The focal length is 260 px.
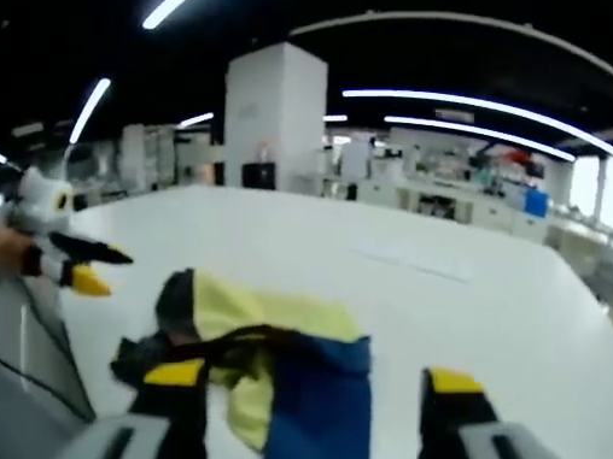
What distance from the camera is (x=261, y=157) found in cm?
289.8

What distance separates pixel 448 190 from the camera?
2.338 meters

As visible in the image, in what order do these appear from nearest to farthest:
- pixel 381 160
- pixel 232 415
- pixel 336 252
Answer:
pixel 232 415 → pixel 336 252 → pixel 381 160

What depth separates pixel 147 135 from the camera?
16.157 feet

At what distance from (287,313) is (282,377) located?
0.416ft

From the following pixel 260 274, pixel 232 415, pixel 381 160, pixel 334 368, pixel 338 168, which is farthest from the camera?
pixel 338 168

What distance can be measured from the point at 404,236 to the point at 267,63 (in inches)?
117.51

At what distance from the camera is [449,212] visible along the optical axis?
436.4 cm

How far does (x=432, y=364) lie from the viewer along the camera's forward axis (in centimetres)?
24.4

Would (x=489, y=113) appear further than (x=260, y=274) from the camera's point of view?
Yes

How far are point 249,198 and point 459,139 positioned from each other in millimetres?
6584

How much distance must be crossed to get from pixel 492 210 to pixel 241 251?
2.271 metres

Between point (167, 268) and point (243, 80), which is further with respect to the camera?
point (243, 80)

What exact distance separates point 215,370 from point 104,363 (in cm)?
16.0

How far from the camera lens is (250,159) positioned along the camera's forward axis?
10.175ft

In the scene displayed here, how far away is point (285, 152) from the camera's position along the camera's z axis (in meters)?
2.948

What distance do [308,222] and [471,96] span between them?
4.859m

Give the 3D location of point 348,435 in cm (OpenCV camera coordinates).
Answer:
(3.6, 17.4, 16.1)

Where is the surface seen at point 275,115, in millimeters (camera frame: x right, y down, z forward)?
(-365, -1375, 2799)

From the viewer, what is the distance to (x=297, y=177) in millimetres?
3144

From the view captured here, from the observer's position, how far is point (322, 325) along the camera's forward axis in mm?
285

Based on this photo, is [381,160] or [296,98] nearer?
[381,160]

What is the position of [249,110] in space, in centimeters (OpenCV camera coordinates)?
(-73.2, -155.1, 295.9)
